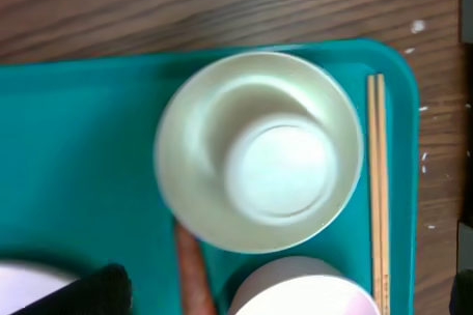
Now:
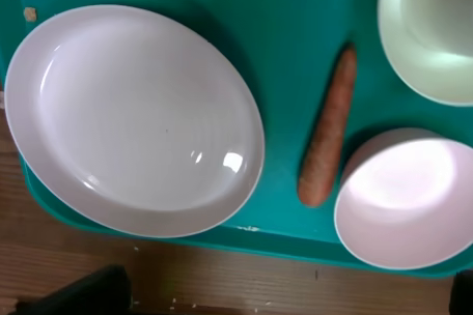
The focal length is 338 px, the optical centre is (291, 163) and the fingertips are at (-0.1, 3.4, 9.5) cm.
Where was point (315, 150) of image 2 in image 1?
out of view
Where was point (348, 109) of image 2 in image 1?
[202, 271]
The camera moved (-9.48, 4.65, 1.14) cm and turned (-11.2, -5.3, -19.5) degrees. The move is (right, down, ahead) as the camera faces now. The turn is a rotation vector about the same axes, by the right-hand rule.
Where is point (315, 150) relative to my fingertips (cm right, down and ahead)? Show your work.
Same point in image 1: out of view, so can't triangulate
Depth by eye ≈ 25.2 cm
Right of the camera = (x − centre x) × depth ÷ focal length = (315 − 291) × 25.2 ÷ 338 = 1.8 cm
Down from the camera = (y − centre y) × depth ÷ focal length = (150 − 163) × 25.2 ÷ 338 = -1.0 cm
From the fingertips = (right, down, depth) − fingertips = (1.8, -1.0, 25.2) − (-0.1, 3.4, 9.5) = (1.9, -4.4, 15.7) cm
Between the fingers? no
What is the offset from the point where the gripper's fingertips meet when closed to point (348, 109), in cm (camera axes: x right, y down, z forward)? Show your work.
Same point in image 1: (202, 271)
Lens distortion: small
Without the rotation = (202, 271) rotated by (11.2, 5.3, 19.5) degrees = (218, 173)
Disparity in x = 218 − 348 = -130 px
Pixels from centre = 218 − 291 = -73 px
Depth = (focal length × move right − pixels from centre × move ahead) ÷ disparity = (338 × (-9.48) − (-73) × 1.14) ÷ (-130) = (-3204.24 − (-83.22)) ÷ (-130) = -3121.02 ÷ (-130) = 24.0 cm
Right of the camera = (x − centre x) × depth ÷ focal length = (348 − 291) × 24.0 ÷ 338 = 4.0 cm
Down from the camera = (y − centre y) × depth ÷ focal length = (109 − 163) × 24.0 ÷ 338 = -3.8 cm
From the fingertips = (right, down, depth) − fingertips = (4.0, -3.8, 24.0) − (-0.1, 3.4, 9.5) = (4.1, -7.2, 14.5) cm
Between the fingers? no
